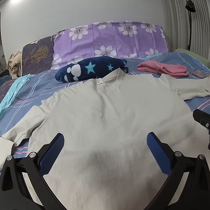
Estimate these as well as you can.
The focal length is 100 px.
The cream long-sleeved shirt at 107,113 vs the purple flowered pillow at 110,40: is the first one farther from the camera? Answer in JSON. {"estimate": false}
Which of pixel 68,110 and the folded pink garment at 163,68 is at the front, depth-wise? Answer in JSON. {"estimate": "pixel 68,110"}
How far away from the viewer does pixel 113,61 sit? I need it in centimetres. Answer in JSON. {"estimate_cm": 38.5}
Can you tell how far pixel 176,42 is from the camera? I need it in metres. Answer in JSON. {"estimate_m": 0.986}
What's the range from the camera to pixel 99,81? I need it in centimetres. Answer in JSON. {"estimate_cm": 37.8}
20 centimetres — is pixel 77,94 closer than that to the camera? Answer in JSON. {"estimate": false}
